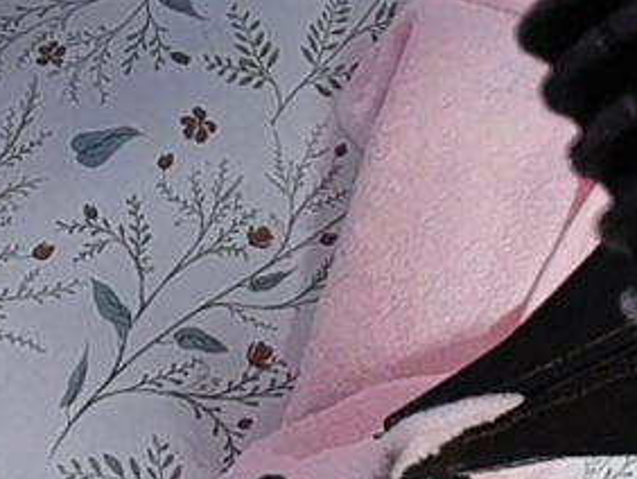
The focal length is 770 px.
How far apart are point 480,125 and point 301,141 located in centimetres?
9.3

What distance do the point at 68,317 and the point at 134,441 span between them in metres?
0.059

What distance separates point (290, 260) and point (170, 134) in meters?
0.081

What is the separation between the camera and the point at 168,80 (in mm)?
359

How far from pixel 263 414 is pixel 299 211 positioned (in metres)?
0.094

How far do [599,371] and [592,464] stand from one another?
0.257 meters

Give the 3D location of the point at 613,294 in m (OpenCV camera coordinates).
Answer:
(0.047, 0.010, 0.117)

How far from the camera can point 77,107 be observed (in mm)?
346

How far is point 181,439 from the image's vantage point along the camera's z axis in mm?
317

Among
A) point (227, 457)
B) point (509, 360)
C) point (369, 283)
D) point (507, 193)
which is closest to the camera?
point (509, 360)

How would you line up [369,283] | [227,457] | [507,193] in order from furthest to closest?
[507,193]
[369,283]
[227,457]

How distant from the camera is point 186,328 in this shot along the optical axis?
1.081ft

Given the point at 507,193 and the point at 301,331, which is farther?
the point at 507,193

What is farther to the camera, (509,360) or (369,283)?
(369,283)

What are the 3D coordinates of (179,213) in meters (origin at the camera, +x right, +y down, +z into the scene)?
(-0.062, -0.011, 0.343)

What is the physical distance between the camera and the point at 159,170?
346 mm

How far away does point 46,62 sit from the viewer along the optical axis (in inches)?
13.75

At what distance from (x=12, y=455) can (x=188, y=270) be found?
11.2 cm

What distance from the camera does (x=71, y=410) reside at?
311 mm

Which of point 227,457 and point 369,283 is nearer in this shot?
point 227,457

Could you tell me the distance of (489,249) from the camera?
1.199 ft

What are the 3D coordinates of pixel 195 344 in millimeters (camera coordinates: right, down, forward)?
(-53, 46, 329)

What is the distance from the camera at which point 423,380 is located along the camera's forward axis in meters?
0.333
